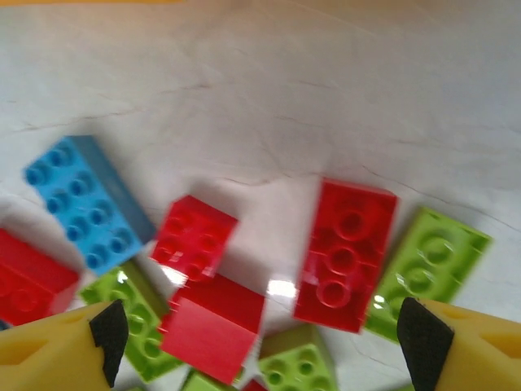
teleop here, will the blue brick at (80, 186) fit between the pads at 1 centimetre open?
No.
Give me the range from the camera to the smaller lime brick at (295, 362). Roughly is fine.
15 centimetres.
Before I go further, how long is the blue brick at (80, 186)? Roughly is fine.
6 centimetres.
